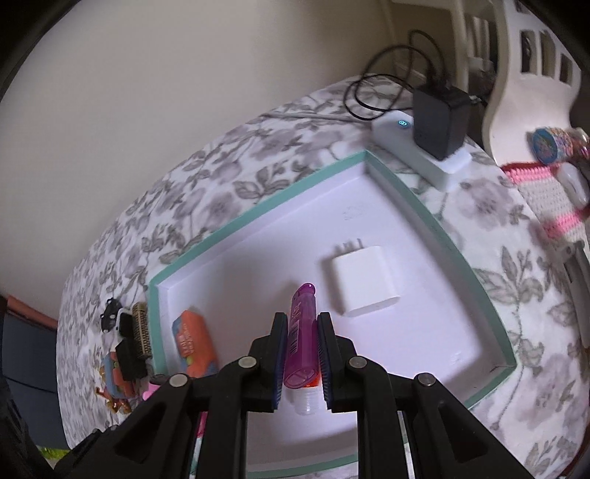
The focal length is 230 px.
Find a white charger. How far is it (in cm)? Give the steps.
Pixel: (363, 292)
Endpoints: (337, 288), (393, 273)
Span in the image = √((393 - 337)² + (288 - 273)²) = 58 px
Physical span ≈ 4.0 cm
Depth = focal length × physical span / span in the image = 230 × 4.0 / 58 = 15.9 cm
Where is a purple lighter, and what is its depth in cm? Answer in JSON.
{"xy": [299, 331], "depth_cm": 11.2}
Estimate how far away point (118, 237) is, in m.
0.395
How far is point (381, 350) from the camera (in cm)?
15.0
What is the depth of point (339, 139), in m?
0.254
